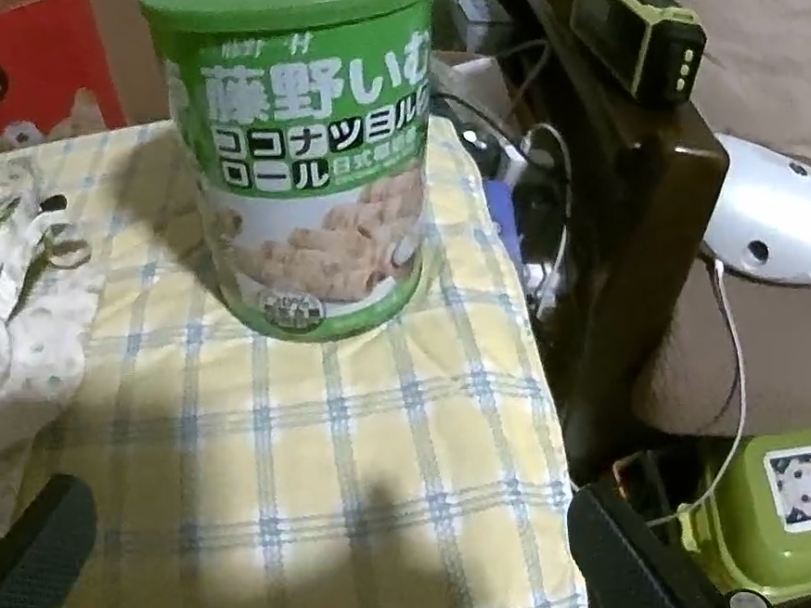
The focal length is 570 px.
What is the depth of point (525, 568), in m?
0.167
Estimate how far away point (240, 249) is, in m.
0.208
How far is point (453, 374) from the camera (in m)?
0.220
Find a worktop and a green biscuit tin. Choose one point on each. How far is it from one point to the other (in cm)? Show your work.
Worktop: at (348, 442), depth ≈ 20.5 cm
Green biscuit tin: at (297, 145), depth ≈ 16.8 cm
Offset across the image ≈ 10.0 cm
Depth offset = 20.5 - 16.8 = 3.7 cm
Straight-line distance = √(offset across the image² + depth offset²) = √(10.0² + 3.7²) = 10.7 cm
